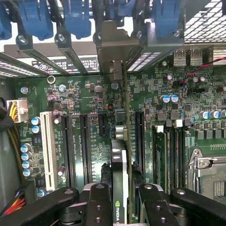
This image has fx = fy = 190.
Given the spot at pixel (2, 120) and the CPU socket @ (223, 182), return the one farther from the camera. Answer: The CPU socket @ (223, 182)
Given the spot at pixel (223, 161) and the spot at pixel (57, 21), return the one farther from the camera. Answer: The spot at pixel (223, 161)
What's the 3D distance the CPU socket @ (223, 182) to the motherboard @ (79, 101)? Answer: Around 19.6 centimeters
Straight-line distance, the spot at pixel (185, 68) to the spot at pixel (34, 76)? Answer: Around 16.5 centimeters
